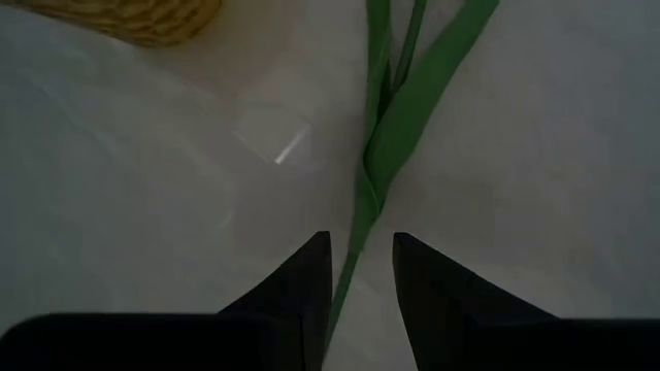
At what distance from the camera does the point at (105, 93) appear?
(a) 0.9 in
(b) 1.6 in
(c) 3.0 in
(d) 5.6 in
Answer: d
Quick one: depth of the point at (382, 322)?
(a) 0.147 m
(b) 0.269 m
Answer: a
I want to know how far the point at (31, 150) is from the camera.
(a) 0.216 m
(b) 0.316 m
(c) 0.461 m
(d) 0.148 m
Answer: d
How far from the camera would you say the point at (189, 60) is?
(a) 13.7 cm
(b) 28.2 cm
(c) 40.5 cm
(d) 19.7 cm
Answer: a
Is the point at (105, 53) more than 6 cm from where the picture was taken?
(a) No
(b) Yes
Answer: b
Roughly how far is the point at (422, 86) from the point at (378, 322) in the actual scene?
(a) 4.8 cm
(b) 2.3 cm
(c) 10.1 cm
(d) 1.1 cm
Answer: c
